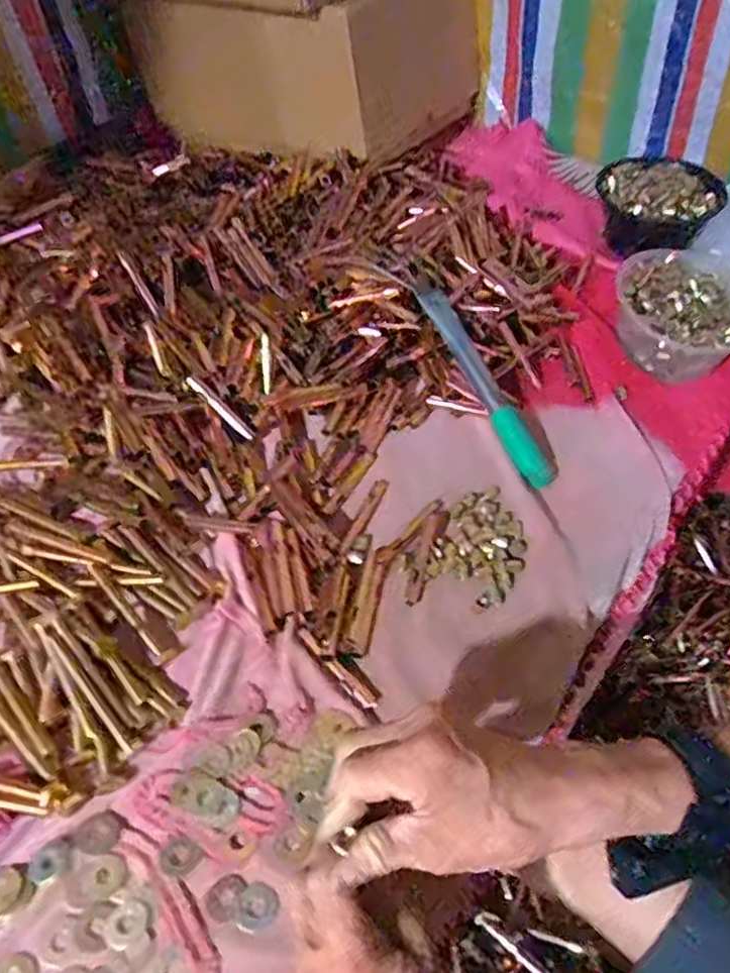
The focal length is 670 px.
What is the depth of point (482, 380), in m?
0.664
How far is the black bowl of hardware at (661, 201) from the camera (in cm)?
87.2
